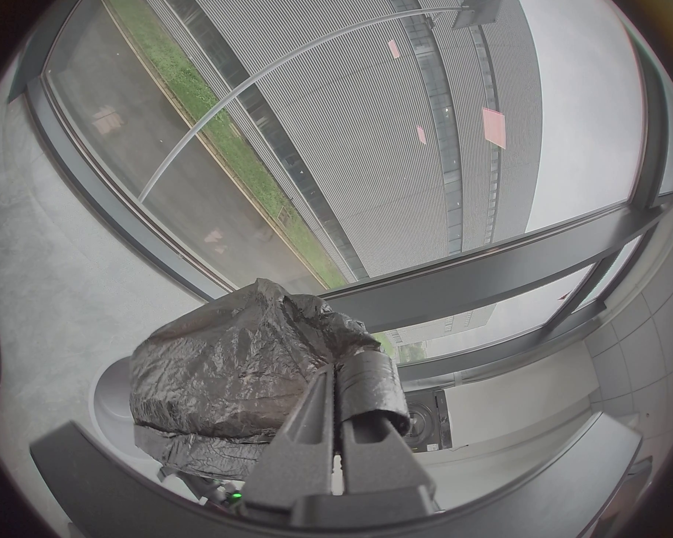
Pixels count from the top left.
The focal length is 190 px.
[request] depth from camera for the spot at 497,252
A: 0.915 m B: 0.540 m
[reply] B
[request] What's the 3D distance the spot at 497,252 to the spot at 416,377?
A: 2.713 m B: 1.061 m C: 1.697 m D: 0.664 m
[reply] C
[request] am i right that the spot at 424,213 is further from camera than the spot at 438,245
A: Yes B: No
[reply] B
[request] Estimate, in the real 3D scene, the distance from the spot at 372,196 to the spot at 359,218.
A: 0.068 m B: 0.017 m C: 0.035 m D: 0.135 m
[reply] A
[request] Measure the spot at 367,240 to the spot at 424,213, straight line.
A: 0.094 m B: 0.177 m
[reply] B
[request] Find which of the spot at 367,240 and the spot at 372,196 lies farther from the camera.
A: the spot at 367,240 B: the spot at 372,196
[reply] A
